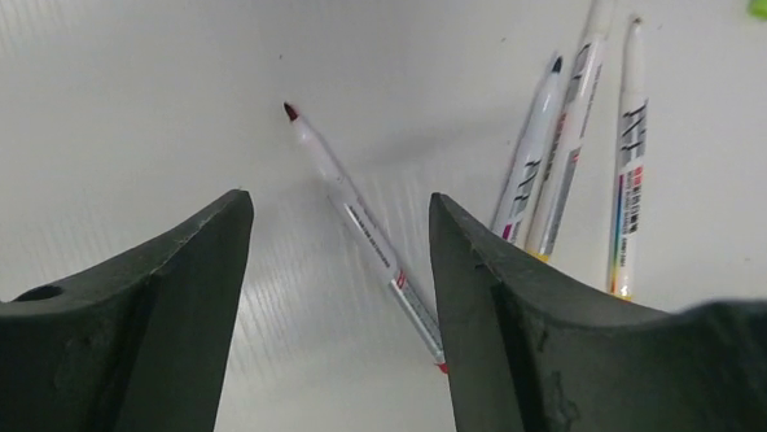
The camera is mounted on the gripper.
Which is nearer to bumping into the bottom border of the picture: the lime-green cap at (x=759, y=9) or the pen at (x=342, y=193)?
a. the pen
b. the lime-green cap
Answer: a. the pen
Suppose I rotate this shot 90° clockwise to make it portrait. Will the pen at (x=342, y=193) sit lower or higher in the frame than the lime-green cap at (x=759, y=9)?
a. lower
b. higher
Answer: b. higher
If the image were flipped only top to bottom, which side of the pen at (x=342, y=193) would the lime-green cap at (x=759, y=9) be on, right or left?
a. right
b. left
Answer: a. right
